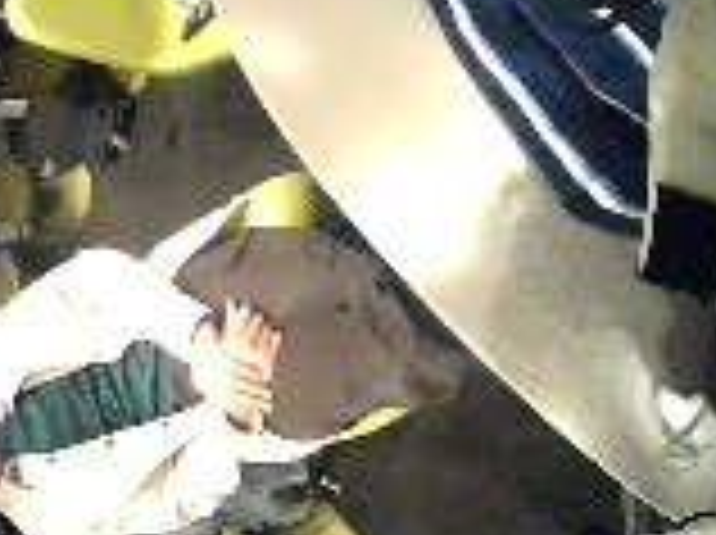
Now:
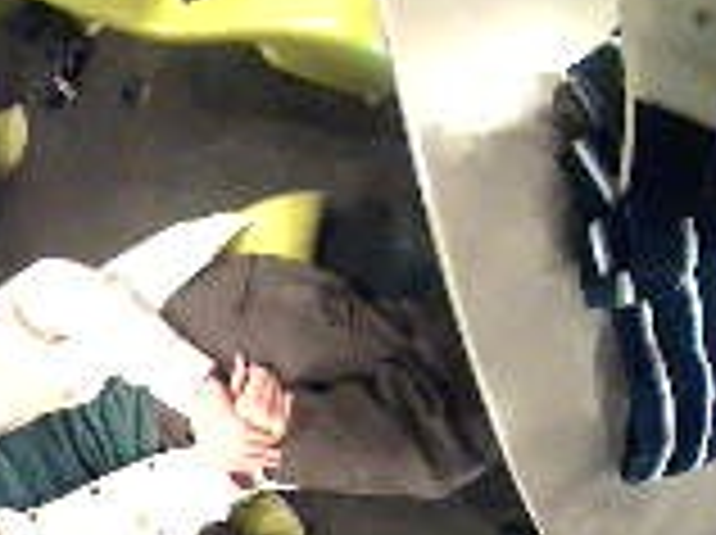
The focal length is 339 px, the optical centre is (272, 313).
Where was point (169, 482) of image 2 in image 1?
[181, 439]
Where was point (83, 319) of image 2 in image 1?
[107, 288]
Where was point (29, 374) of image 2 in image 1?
[65, 335]
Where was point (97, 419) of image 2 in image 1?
[120, 379]
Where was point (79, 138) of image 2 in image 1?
[134, 182]
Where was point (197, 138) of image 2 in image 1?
[231, 166]
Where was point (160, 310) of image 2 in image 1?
[173, 278]
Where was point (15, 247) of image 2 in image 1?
hidden
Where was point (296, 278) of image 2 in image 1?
[287, 238]
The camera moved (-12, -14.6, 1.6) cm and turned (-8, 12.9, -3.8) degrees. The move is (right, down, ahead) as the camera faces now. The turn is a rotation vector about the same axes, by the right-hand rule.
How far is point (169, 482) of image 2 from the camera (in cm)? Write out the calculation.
Match in image 1: (181, 439)
Lens distortion: too large to triangulate
Estimated depth ≈ 50.6 cm
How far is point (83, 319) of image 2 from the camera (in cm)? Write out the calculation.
Match in image 1: (107, 288)
Lens distortion: too large to triangulate
Estimated depth ≈ 44.8 cm
